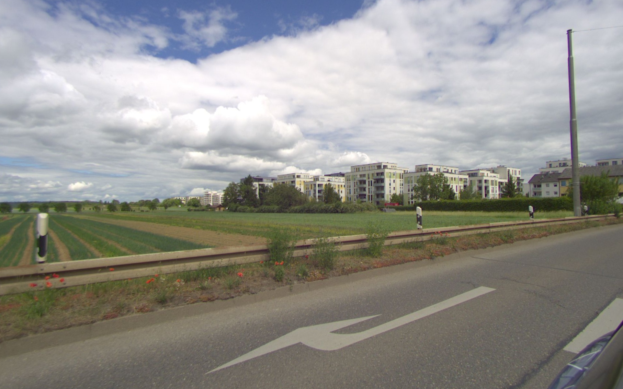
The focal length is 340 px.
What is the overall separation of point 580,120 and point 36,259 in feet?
94.9

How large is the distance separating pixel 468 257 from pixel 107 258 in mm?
17780

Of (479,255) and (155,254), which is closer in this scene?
(479,255)

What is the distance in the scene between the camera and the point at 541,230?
13.2m

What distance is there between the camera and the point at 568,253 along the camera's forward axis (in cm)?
933

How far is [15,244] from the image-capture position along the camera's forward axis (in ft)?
72.7

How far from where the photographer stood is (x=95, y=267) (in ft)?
48.2

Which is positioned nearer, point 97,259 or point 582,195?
point 97,259

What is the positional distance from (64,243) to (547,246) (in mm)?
29745

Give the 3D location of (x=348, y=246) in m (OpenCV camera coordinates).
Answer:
(0.77, 1.06, 7.20)

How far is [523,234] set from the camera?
1187 cm

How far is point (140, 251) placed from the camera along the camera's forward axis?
1973 cm

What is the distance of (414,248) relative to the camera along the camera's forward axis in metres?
8.04

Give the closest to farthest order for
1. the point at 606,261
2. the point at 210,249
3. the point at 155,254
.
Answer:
the point at 606,261 < the point at 155,254 < the point at 210,249

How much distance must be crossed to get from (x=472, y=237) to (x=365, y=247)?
4091 millimetres

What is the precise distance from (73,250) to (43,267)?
624 centimetres

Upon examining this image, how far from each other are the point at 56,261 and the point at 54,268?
827 mm

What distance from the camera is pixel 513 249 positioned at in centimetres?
989

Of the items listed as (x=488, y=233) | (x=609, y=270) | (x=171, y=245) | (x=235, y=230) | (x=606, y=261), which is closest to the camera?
(x=609, y=270)

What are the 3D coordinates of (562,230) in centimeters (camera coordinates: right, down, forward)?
(1027, 142, 1417)

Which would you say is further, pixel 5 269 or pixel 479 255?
pixel 5 269

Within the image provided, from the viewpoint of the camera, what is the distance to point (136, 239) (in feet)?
83.1

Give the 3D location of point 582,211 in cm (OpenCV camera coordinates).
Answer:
(1444, 89, 1847)
